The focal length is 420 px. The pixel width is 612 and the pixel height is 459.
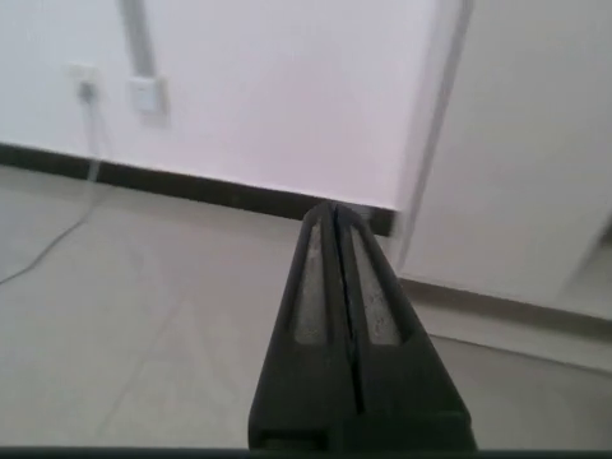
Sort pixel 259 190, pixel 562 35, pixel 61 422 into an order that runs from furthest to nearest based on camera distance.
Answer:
pixel 259 190 → pixel 61 422 → pixel 562 35

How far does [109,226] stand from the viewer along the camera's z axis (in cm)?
82.6

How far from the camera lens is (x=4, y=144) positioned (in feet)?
3.060

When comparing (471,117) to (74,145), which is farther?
(74,145)

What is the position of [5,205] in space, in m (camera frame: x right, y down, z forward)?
(-0.641, -0.050, 0.860)

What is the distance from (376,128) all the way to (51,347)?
0.637m

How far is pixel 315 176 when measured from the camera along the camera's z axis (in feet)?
2.655

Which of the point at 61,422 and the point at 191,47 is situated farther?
the point at 191,47

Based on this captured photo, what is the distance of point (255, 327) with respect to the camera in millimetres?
671

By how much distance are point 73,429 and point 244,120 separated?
1.838 ft

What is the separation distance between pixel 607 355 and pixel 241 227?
0.672 m

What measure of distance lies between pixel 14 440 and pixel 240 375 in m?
0.297

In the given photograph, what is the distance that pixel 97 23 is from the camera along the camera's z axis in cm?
72.4

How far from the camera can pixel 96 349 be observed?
624 mm

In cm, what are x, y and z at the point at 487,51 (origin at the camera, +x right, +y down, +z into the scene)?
(17.5, -17.2, 40.3)

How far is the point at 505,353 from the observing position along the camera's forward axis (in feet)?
2.192

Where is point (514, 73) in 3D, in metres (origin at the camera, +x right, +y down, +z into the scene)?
(0.205, -0.154, 0.411)

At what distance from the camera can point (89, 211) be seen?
0.858m

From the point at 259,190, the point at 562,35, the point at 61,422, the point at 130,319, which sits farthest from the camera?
the point at 259,190

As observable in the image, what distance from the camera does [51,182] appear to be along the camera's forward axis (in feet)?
3.018

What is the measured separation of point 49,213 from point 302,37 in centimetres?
62.6

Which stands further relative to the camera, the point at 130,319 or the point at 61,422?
the point at 130,319

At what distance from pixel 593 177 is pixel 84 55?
0.838 metres
